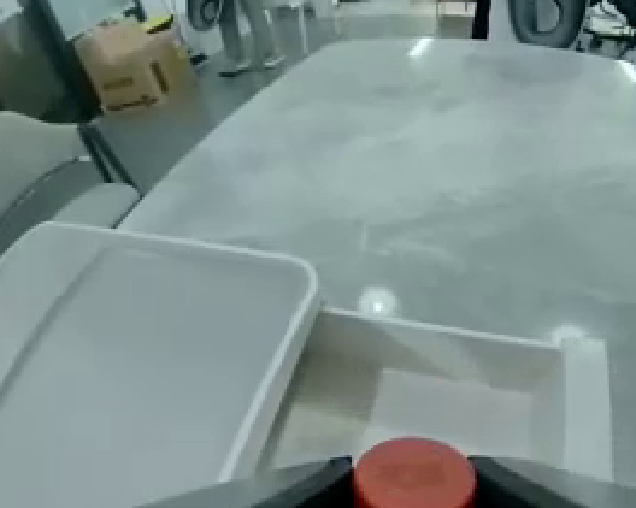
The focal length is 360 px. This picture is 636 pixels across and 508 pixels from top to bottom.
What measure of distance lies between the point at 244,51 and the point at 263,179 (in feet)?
11.045

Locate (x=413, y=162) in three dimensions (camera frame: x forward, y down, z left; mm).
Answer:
(356, -94, -93)

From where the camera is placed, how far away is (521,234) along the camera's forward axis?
0.258m

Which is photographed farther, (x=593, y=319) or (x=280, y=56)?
(x=280, y=56)

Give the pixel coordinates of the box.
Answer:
(466, 364)

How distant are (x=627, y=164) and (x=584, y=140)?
0.057m

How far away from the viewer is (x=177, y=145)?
2468 millimetres

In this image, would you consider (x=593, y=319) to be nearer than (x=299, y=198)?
Yes

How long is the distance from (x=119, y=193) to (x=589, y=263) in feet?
4.277

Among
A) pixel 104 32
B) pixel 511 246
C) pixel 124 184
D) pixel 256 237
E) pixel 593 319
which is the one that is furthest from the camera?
pixel 104 32

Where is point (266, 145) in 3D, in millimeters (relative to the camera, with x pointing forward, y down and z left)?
(447, -132, 65)

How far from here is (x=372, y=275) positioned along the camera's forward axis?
0.269 m

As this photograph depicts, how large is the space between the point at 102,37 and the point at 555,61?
136.74 inches

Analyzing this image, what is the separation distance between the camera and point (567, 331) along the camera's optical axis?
191mm

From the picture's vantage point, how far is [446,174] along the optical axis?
0.331 m

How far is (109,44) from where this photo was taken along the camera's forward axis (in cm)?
274.4

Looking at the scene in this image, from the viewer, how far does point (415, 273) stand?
0.259 m

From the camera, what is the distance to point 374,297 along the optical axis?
0.253m
